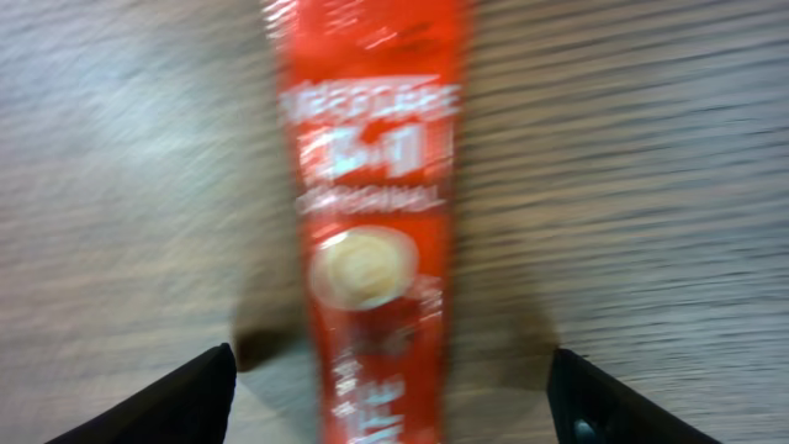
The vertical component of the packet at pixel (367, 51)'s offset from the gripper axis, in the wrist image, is 2.7 inches up.
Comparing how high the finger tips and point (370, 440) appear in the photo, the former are higher.
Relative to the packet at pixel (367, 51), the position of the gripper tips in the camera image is lower.
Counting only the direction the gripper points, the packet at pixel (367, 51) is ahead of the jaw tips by 0.3 inches.
